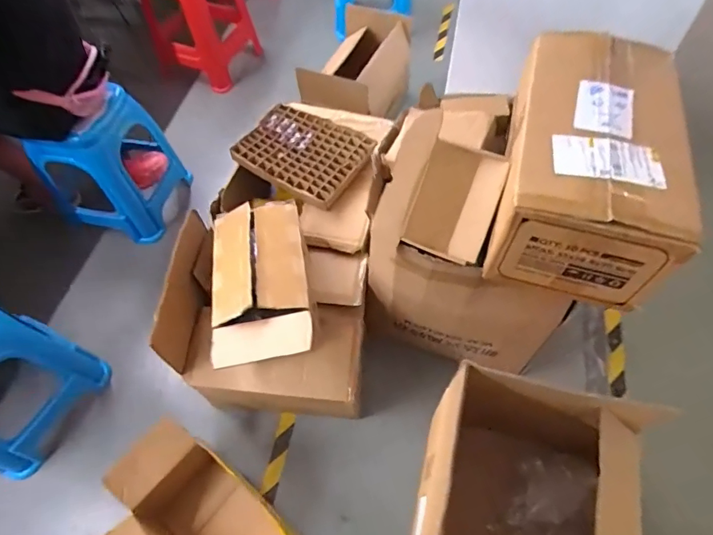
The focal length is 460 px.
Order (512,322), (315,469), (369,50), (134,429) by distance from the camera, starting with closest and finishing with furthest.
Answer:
(512,322)
(315,469)
(134,429)
(369,50)

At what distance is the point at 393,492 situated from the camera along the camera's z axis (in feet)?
3.823

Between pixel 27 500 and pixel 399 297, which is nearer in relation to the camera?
pixel 399 297

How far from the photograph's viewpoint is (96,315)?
1.609 m

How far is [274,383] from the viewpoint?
3.693 feet

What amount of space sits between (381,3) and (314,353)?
1.899m

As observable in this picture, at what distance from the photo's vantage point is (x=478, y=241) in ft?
2.934

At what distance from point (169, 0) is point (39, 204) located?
894mm

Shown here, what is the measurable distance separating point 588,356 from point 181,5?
72.70 inches

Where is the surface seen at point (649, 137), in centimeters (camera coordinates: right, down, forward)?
(53.7, -23.7, 84.2)

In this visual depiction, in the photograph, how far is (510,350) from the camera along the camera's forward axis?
122.7 cm

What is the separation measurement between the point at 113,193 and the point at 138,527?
97.3 cm

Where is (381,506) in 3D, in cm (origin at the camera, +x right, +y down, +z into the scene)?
(6.2, 60.5, 115.8)

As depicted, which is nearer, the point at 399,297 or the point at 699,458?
the point at 399,297

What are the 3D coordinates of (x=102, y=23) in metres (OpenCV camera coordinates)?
(-1.240, -1.192, 2.226)

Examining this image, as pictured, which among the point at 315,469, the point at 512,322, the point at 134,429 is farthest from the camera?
the point at 134,429

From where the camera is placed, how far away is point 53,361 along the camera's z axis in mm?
1264

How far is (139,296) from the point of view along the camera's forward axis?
5.332ft

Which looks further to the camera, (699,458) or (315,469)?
(699,458)

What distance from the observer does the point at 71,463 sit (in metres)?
1.344

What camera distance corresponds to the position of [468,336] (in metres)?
1.190

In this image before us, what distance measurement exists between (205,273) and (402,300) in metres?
0.517

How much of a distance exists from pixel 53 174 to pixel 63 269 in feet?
2.046
